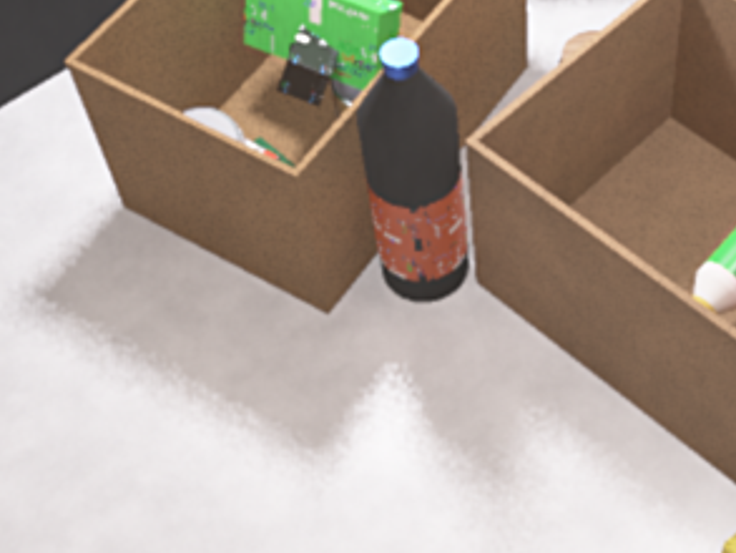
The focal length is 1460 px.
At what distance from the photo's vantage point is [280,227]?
135.6 centimetres

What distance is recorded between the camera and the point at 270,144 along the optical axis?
5.001 ft

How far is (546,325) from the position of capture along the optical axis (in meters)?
1.38

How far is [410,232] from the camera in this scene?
52.77 inches

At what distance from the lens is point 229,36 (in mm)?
1555

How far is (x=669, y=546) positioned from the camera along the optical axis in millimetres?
1266

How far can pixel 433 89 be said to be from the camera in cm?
123.8

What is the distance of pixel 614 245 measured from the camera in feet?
3.88

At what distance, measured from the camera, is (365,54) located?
143.6 centimetres
